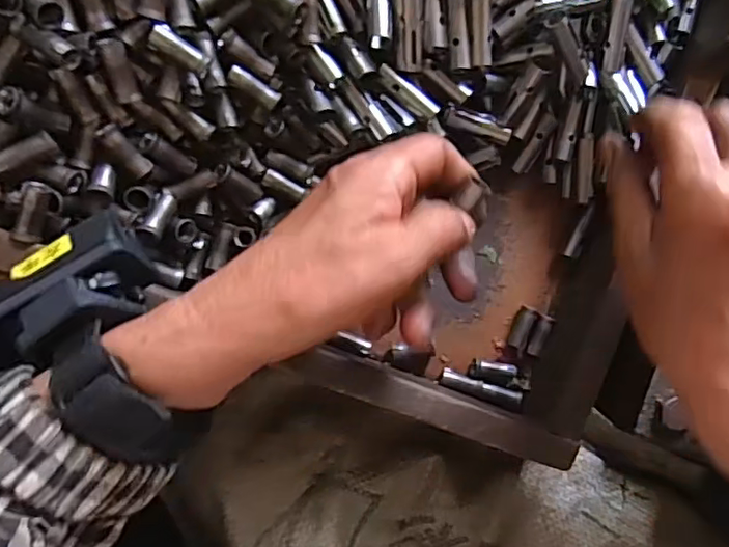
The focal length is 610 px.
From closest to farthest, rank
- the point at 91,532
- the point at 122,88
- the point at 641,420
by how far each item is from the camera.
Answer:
the point at 91,532
the point at 122,88
the point at 641,420

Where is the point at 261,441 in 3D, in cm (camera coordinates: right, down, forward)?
(-5.5, 9.3, 34.6)

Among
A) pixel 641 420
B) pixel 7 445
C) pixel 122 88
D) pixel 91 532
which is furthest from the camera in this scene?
pixel 641 420

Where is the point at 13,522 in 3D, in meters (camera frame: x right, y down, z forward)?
(-0.118, 0.085, 0.223)

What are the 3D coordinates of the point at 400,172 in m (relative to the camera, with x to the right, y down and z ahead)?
(0.016, -0.040, 0.251)

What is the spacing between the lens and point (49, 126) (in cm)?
28.4

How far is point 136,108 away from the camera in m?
0.296

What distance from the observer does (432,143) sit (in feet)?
0.877

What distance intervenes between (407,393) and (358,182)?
109 millimetres

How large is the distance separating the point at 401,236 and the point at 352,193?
25 mm

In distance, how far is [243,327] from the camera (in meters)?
0.227

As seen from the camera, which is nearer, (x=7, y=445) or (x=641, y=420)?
(x=7, y=445)

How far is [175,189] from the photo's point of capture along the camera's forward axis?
314mm

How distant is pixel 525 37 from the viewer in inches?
12.66

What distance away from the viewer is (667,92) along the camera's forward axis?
1.053ft

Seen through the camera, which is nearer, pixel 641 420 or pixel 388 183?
pixel 388 183

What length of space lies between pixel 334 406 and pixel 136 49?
19.9 cm

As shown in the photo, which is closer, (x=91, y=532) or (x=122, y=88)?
(x=91, y=532)

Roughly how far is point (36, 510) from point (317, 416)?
0.151 meters

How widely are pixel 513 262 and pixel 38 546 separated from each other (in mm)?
261

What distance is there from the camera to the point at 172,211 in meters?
0.311

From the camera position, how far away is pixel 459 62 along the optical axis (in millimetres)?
316
